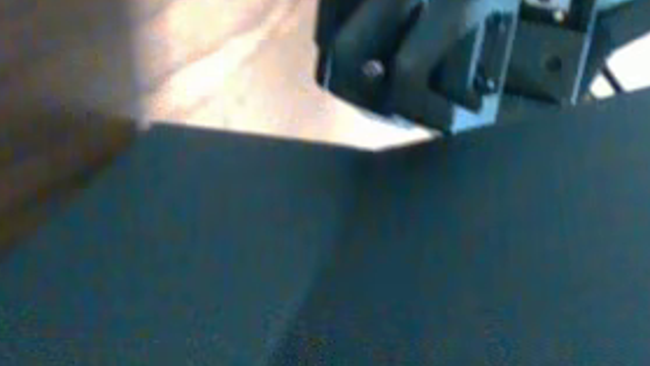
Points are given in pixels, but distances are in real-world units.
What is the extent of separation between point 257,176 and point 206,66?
0.313ft

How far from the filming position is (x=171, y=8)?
0.29 metres

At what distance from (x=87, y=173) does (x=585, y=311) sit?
16.6 cm

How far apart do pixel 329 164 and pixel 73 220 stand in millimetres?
75

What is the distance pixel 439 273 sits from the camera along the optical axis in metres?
0.18

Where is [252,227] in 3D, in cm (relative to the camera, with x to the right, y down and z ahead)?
(-1.9, 1.2, 22.1)

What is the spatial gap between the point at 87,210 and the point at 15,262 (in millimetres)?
26

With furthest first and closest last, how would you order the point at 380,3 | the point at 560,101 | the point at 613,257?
the point at 560,101, the point at 380,3, the point at 613,257

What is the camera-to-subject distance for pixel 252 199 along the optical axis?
0.23m

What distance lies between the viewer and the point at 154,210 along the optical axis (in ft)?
0.77

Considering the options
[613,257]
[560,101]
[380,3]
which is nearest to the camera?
[613,257]

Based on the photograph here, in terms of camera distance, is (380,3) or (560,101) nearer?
(380,3)

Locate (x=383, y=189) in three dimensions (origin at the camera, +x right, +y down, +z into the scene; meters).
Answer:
(0.018, 0.002, 0.223)

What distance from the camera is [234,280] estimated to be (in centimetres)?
20.1

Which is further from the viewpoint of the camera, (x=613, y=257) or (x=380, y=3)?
(x=380, y=3)

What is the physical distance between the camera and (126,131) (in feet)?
0.90

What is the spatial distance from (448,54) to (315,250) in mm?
77

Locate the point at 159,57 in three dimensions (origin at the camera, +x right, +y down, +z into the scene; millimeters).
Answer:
(-57, -45, 287)

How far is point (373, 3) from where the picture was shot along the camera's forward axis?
0.23m

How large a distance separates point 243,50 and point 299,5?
0.247ft

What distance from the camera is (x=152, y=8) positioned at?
279 millimetres

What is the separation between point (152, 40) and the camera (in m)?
0.28
